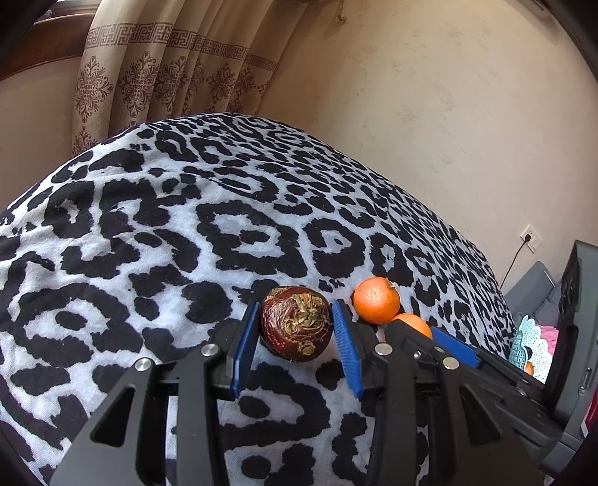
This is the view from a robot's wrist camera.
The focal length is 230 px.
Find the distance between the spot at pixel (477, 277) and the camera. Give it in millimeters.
360 mm
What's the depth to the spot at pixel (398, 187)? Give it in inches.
18.3 in
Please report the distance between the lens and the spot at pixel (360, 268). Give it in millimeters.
221 mm
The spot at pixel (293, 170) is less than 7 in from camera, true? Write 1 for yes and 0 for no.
0
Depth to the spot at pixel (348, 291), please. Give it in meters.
0.194 m
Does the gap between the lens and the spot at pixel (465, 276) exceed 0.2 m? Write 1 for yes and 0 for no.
1
